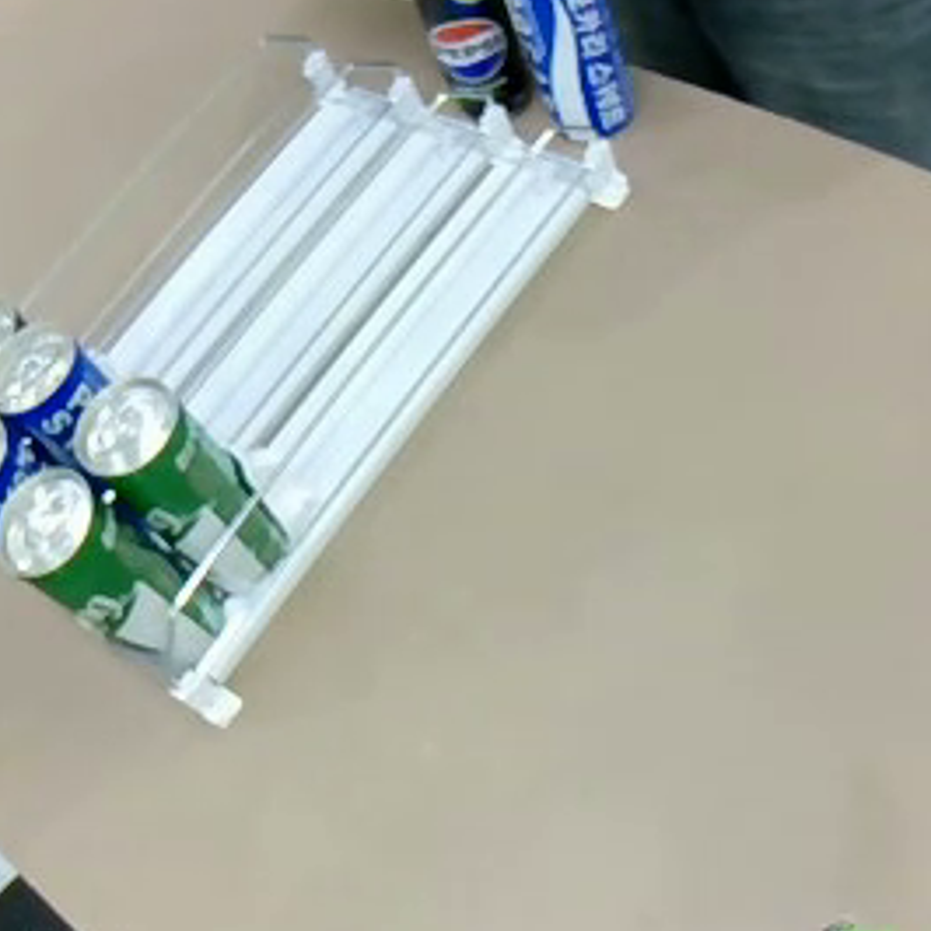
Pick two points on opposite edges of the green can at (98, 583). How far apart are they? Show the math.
Actual span ≈ 4.8 cm
Edge pixels: (72, 612), (142, 534)
Span in the image = √((142 - 72)² + (612 - 534)²) = 105 px
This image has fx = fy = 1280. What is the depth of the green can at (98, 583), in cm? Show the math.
Distance from the camera = focal length × actual span / span in the image = 1280 × 4.8 / 105 = 58.5 cm
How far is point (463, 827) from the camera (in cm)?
58.0
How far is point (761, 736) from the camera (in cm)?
56.1
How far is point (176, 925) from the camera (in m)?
0.597
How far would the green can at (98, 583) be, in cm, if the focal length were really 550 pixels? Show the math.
Distance from the camera = focal length × actual span / span in the image = 550 × 4.8 / 105 = 25.1 cm
